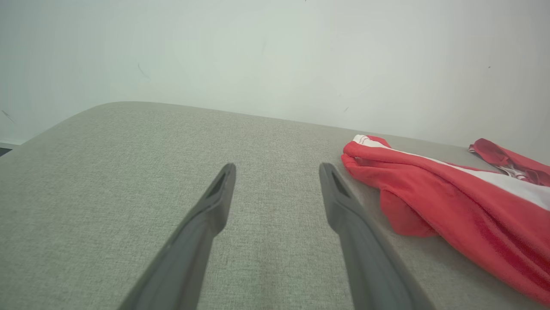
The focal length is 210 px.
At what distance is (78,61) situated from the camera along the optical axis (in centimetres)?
52.3

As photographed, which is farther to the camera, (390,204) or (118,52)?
(118,52)

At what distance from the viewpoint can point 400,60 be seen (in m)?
0.559

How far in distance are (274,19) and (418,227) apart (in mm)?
530

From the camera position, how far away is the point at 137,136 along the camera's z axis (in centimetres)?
30.2

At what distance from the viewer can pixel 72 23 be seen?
0.479 meters

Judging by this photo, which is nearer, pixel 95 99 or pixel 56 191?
pixel 56 191

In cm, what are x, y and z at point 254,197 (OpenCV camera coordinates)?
(-2.4, 3.9, 23.4)

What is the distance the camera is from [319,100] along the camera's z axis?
0.608m

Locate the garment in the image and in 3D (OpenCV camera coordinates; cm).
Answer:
(451,193), at (18.3, 3.3, 21.0)

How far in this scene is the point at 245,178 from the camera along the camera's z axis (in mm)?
257

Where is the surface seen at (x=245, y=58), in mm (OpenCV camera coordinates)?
(-79, -274, 544)

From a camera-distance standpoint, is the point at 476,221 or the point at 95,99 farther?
the point at 95,99

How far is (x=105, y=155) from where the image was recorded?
0.258 m

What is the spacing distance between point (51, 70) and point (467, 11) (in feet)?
3.666

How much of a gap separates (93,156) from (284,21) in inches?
19.37

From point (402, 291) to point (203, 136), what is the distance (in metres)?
0.317

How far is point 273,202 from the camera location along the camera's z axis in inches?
9.15
